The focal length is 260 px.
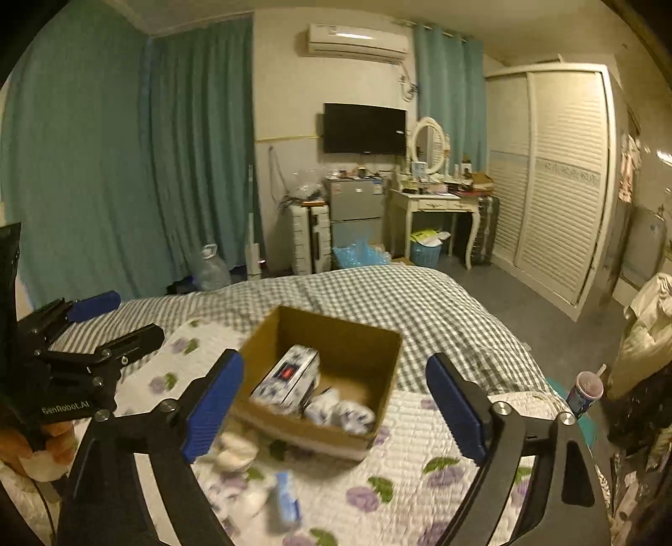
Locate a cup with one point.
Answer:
(585, 389)

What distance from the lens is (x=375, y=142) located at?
192.7 centimetres

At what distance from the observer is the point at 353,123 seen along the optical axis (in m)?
1.814

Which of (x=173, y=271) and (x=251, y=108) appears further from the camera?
(x=173, y=271)

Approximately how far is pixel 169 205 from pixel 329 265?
1.471m

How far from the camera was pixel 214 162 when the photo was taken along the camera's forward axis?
5.880 ft

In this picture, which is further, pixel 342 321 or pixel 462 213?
pixel 462 213

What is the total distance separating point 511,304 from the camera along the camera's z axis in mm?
1670

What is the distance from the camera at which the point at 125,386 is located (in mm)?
366

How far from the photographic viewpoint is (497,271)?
214.9 cm

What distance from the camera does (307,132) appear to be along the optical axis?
184.7 centimetres

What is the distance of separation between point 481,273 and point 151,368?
8.051 feet

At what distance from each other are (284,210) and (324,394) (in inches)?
75.25

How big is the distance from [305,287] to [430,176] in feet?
6.336

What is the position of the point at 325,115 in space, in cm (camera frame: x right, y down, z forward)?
(-7.3, -130.4, 173.6)

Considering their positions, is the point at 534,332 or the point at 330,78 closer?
the point at 534,332

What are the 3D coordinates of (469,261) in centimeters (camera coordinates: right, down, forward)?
(126.6, -18.4, 220.3)

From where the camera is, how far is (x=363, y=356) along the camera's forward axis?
0.430 m
